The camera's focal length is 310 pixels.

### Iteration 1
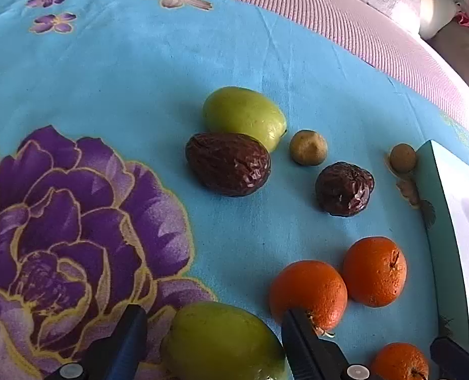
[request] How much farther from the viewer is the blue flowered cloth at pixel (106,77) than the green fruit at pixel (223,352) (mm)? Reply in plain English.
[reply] Relative to the camera, the blue flowered cloth at pixel (106,77) is deeper than the green fruit at pixel (223,352) by 90 millimeters.
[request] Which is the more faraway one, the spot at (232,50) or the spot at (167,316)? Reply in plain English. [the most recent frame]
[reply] Between the spot at (232,50) and the spot at (167,316), the more distant from the lens is the spot at (232,50).
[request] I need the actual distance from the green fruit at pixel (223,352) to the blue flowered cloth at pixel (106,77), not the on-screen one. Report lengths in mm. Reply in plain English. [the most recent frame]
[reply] The blue flowered cloth at pixel (106,77) lies at a distance from the green fruit at pixel (223,352) of about 177 millimeters.

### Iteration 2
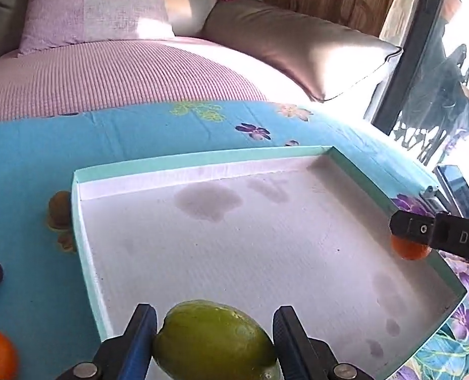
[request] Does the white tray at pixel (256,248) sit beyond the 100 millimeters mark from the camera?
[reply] yes
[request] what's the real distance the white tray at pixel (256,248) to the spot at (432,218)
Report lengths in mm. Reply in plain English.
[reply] As the crow flies, the white tray at pixel (256,248) to the spot at (432,218) is 135 millimeters.
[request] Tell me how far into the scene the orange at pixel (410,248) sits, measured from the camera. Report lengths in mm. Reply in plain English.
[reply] The orange at pixel (410,248) has a depth from the camera of 195 millimeters.

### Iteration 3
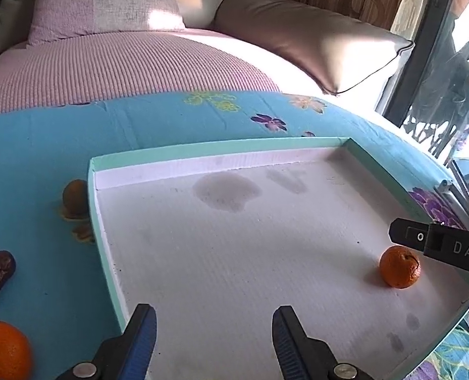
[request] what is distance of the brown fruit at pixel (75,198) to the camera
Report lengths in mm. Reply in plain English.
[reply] The distance between the lens and the brown fruit at pixel (75,198) is 211 millimeters.
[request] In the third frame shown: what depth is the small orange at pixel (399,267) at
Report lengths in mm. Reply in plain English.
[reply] Measured from the camera, the small orange at pixel (399,267) is 211 millimeters away.
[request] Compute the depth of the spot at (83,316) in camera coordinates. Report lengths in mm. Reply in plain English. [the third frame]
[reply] The photo places the spot at (83,316) at a depth of 155 millimeters.
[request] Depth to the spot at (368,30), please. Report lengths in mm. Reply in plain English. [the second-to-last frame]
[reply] The range from the camera to the spot at (368,30) is 790 millimeters.
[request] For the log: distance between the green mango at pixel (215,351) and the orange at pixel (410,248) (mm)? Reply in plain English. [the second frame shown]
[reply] Straight-line distance, the green mango at pixel (215,351) to the orange at pixel (410,248): 170 millimeters.
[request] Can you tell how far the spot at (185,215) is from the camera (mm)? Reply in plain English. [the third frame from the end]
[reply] The photo places the spot at (185,215) at a depth of 147 millimeters.
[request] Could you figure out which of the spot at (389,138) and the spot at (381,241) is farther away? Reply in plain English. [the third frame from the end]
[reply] For the spot at (389,138) versus the spot at (381,241), the deeper object is the spot at (389,138).
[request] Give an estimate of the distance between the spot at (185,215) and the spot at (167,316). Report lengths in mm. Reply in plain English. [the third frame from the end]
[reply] Measured point to point, the spot at (185,215) and the spot at (167,316) are 49 millimeters apart.
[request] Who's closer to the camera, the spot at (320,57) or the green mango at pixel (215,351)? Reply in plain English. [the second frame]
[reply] Between the green mango at pixel (215,351) and the spot at (320,57), the nearer to the camera turns out to be the green mango at pixel (215,351).
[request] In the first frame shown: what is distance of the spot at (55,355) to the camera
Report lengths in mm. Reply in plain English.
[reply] The spot at (55,355) sits 90 millimeters from the camera.
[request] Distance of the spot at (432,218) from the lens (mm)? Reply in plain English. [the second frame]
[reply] As far as I can tell, the spot at (432,218) is 169 millimeters from the camera.
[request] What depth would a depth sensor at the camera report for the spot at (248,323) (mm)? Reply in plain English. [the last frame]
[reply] From where the picture was taken, the spot at (248,323) is about 175 millimeters away.
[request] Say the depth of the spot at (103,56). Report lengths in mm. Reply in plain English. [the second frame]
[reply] The spot at (103,56) has a depth from the camera of 545 millimeters.
